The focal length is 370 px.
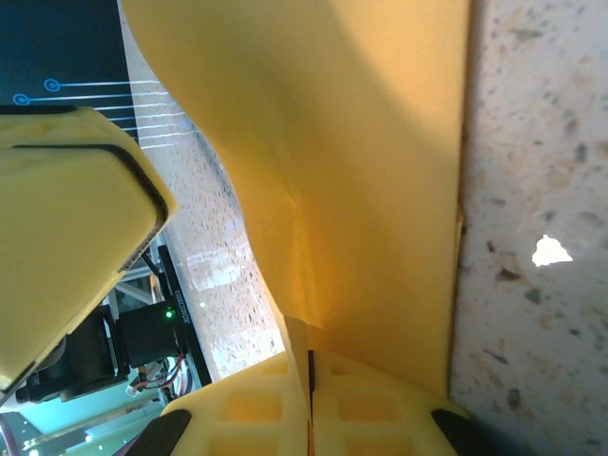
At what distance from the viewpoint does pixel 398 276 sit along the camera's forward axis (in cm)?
6.8

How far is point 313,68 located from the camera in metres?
0.074

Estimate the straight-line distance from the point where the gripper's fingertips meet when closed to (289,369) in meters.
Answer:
0.016

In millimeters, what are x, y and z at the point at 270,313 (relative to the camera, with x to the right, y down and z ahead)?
(-14, 32, 147)

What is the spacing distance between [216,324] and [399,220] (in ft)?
0.752

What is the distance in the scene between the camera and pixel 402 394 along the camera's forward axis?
6.7 cm

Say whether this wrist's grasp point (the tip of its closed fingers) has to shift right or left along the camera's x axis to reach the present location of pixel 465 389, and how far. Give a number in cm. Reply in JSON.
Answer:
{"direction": "right", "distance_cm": 2.6}

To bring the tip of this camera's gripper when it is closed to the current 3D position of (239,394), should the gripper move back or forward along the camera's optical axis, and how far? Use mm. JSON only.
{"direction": "back", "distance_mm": 24}

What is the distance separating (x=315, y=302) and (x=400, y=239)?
0.037 metres

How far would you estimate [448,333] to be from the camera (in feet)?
0.203

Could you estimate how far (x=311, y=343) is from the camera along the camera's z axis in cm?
9.6

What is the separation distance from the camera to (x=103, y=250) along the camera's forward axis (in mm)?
61

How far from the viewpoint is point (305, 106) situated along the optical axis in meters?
0.079

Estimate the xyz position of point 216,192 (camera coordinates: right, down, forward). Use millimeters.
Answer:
(-44, -19, 184)

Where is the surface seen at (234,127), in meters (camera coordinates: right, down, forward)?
(-0.020, -0.029, 0.102)

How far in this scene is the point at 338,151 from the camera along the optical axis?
74 millimetres

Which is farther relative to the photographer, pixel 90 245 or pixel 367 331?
pixel 367 331

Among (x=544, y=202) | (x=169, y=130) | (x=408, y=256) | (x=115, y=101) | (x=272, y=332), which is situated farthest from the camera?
(x=115, y=101)

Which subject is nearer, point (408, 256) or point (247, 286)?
point (408, 256)

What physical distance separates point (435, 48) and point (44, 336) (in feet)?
0.243

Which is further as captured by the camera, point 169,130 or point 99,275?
point 169,130

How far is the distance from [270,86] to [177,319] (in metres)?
0.367

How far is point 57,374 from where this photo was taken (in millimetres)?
340

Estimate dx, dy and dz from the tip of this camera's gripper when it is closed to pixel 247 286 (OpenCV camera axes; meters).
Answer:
(-0.028, -0.010, 0.076)

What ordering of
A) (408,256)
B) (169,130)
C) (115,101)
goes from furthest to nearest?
(115,101)
(169,130)
(408,256)

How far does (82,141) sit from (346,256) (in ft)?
0.180

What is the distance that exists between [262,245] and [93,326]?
346mm
